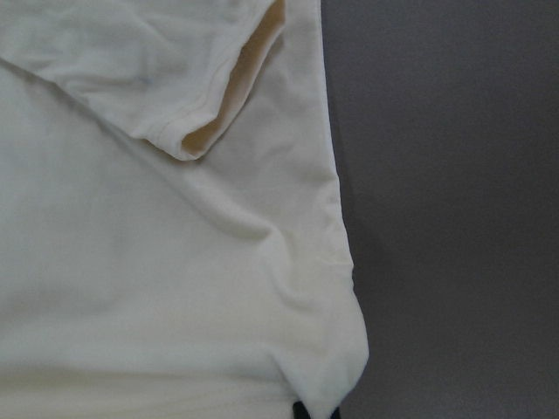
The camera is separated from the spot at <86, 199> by 9 inches.
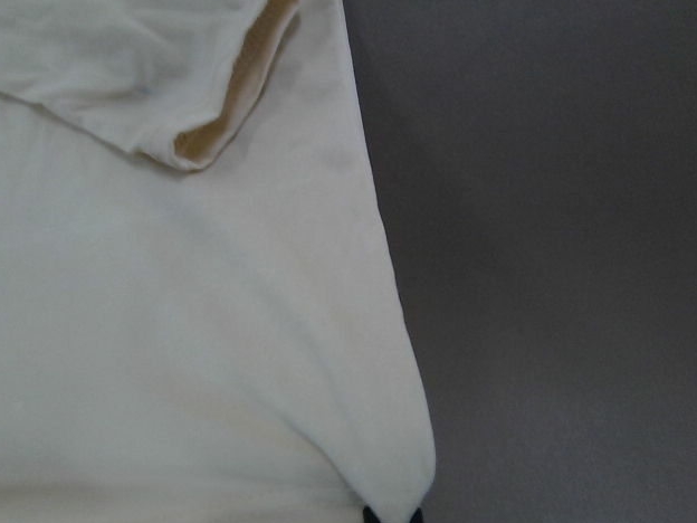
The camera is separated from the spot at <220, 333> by 9 inches.
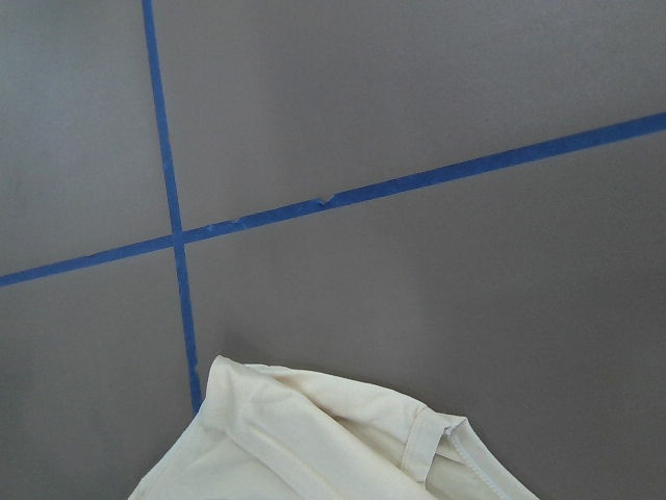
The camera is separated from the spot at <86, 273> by 16 inches.
